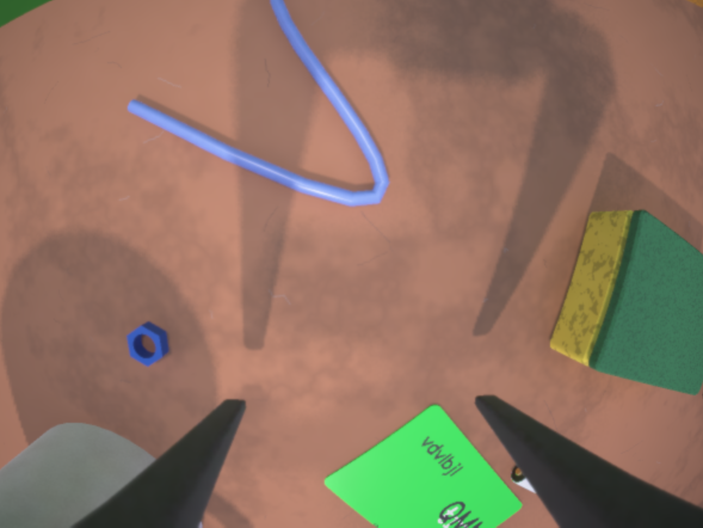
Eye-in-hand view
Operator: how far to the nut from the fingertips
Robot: Right now, the nut is 78 millimetres from the gripper tips.
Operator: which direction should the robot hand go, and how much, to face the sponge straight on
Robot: The lateral and vertical move bringing the gripper in line with the sponge is 97 millimetres to the right and 28 millimetres up.
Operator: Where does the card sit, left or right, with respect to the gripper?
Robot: The card lies to the gripper's right.
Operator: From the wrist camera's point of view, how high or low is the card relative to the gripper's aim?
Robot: The gripper's vertical error to the card, expressed in its own frame, is 47 millimetres down.
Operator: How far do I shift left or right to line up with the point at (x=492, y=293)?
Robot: Measured sideways from the fingers, the position of the point at (x=492, y=293) is 48 millimetres to the right.
